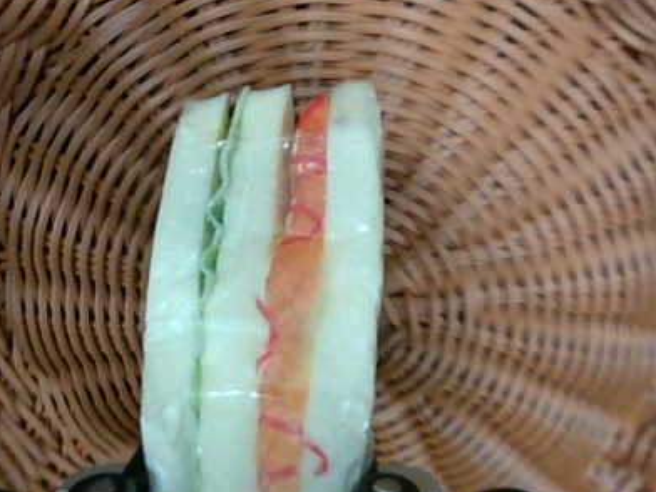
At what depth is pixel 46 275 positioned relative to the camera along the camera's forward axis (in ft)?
0.669

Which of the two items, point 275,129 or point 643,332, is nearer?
point 275,129

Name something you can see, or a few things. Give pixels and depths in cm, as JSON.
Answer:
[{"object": "sandwich", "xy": [261, 317], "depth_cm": 13.0}]

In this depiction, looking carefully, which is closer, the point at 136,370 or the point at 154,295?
the point at 154,295

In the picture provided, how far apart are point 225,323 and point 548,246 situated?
108 millimetres

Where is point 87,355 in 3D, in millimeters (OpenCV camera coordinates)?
(-78, 36, 211)

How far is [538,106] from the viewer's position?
0.182m

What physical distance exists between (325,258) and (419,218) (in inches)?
2.58

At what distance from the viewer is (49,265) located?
0.665 feet

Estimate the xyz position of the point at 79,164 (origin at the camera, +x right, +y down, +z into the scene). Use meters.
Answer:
(-0.074, -0.024, 0.191)

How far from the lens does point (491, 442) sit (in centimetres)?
21.7

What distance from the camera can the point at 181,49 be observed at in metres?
0.180

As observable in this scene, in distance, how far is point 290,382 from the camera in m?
0.125

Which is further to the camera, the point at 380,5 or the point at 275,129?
the point at 380,5

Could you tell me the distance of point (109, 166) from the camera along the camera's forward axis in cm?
19.2

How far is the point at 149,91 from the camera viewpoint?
185mm

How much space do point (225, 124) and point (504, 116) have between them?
0.081m

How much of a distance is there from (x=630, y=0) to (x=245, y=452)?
5.71 inches
